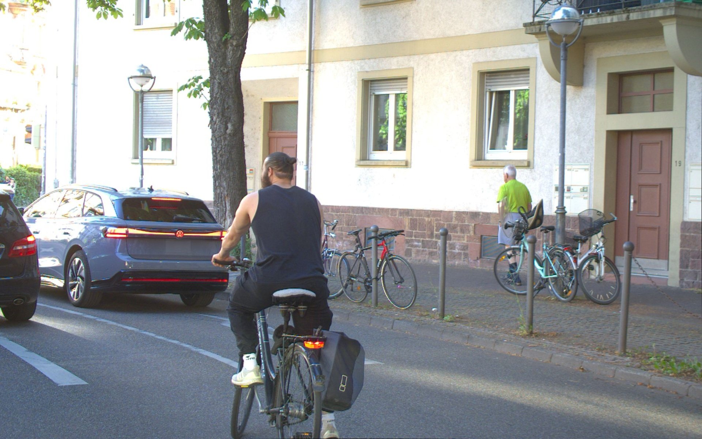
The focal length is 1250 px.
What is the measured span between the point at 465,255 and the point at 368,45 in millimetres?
4731

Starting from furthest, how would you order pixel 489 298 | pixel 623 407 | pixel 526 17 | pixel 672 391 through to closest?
pixel 526 17 → pixel 489 298 → pixel 672 391 → pixel 623 407

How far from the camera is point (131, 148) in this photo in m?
28.7

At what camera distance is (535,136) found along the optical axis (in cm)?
2157

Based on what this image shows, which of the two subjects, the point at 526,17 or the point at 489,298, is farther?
the point at 526,17

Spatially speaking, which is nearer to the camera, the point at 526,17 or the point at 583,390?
the point at 583,390

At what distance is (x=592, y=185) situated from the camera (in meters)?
19.7

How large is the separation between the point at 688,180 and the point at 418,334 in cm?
604

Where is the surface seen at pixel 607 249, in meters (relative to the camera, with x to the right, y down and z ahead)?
(3.28, 0.43, 15.87)

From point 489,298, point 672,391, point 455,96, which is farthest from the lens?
point 455,96

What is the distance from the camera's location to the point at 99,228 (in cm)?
1539

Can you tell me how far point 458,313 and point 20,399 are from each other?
23.5 ft

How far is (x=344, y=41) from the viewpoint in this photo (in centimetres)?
2454

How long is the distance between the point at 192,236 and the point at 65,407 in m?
6.66

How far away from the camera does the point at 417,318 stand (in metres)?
14.7

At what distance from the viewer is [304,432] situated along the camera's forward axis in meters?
6.61

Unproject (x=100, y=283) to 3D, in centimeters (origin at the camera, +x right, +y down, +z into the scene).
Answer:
(-301, 82, 1518)

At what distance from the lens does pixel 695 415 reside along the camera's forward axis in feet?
29.8

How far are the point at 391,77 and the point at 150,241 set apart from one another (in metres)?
9.49

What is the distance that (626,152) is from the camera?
63.5 ft

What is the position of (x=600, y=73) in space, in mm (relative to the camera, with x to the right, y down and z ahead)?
(3940, -2205, 19613)

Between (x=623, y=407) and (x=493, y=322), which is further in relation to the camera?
(x=493, y=322)

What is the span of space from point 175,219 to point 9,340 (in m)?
3.42
